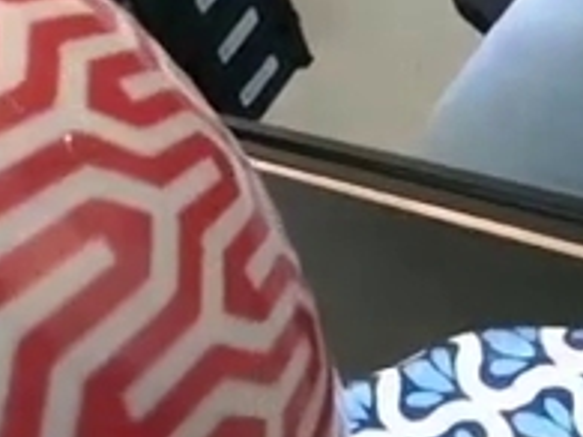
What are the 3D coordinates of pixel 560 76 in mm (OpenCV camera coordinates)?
(183, -96, 719)

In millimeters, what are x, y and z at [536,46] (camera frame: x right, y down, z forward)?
(170, -119, 736)

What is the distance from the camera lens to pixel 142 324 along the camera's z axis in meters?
0.06

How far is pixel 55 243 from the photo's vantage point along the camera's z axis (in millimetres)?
62

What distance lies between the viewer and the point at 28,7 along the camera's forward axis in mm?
77

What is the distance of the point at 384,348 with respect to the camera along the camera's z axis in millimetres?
373

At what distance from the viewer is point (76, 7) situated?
0.269 ft

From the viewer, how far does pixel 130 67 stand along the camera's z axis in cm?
8.1

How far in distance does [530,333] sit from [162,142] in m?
0.25

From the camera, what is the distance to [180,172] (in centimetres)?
7.6

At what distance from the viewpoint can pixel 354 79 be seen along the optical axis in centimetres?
177.2

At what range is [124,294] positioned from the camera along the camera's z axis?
0.06m

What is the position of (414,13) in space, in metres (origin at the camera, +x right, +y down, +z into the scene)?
(0.211, -0.361, 1.838)
